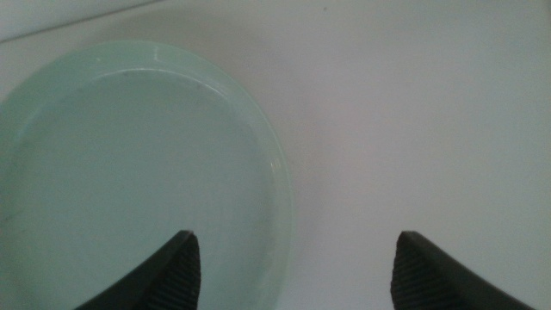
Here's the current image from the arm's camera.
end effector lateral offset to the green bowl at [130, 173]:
left by 3.5 inches
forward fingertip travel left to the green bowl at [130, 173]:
4.0 inches
